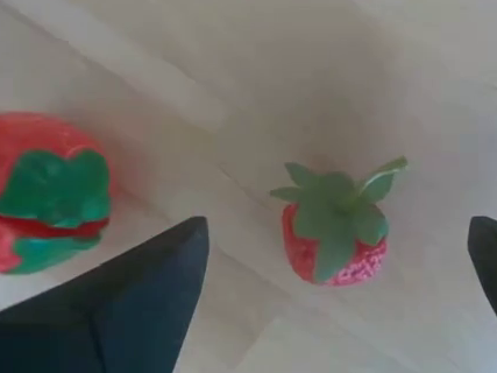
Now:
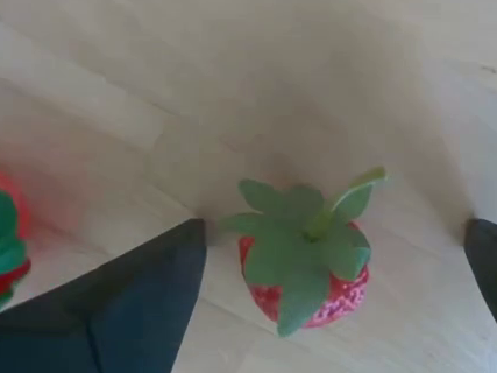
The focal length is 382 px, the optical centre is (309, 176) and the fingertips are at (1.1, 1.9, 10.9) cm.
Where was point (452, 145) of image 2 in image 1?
[463, 149]
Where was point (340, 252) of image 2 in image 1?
[365, 225]
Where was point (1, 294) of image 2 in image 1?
[93, 236]
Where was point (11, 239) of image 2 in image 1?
[103, 194]
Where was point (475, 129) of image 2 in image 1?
[483, 138]
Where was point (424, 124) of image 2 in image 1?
[441, 130]
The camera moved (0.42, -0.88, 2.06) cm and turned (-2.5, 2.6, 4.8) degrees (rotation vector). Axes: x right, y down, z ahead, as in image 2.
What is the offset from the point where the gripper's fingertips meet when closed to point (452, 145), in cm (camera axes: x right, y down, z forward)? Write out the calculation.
In image 1: (463, 149)
Lens distortion: small
With the camera's turn undone = (463, 149) rotated by (2.5, -2.6, -4.8) degrees = (440, 121)
Shift in y = 121 - 145 = -24 px
Pixels from centre = 121 - 176 = -55 px
Depth = (focal length * move down - pixels from centre * move ahead) / shift = (382 * (-0.88) - (-55) * 2.06) / (-24) = (-336.16 - (-113.3)) / (-24) = -222.86 / (-24) = 9.3 cm
Right of the camera = (x - centre x) * depth / focal length = (452 - 309) * 9.3 / 382 = 3.5 cm
Down from the camera = (y - centre y) * depth / focal length = (145 - 176) * 9.3 / 382 = -0.8 cm
Offset = (right, down, depth) - fingertips = (3.5, -0.8, 9.3) - (1.1, 1.9, 10.9) = (2.4, -2.7, -1.6) cm
Would closing now pinch that exact spot? no
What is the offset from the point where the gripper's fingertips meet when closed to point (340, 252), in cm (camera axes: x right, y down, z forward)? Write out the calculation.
In image 1: (365, 225)
Lens distortion: small
With the camera's turn undone = (365, 225) rotated by (2.5, -2.6, -4.8) degrees = (350, 204)
Shift in y = 204 - 252 = -48 px
Pixels from centre = 204 - 176 = 28 px
Depth = (focal length * move down - pixels from centre * move ahead) / shift = (382 * (-0.88) - 28 * 2.06) / (-48) = (-336.16 - 57.68) / (-48) = -393.84 / (-48) = 8.2 cm
Right of the camera = (x - centre x) * depth / focal length = (340 - 309) * 8.2 / 382 = 0.7 cm
Down from the camera = (y - centre y) * depth / focal length = (252 - 176) * 8.2 / 382 = 1.6 cm
Offset = (right, down, depth) - fingertips = (0.7, 1.6, 8.2) - (1.1, 1.9, 10.9) = (-0.4, -0.3, -2.7) cm
Would closing now pinch that exact spot? maybe
